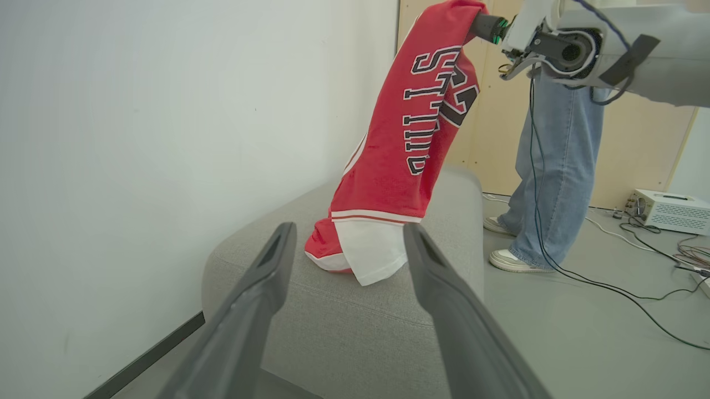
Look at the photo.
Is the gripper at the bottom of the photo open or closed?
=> The gripper is open.
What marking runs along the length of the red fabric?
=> It has the word "BULLS" in black letters with white outlines.
Please determine how far apart the lettered jersey @ x=410, y=127 and point x=61, y=359 are.
=> ~83.3cm
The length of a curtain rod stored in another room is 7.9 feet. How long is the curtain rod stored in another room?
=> 7.9 feet
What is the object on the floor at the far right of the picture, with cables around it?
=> It is a white box-shaped device.
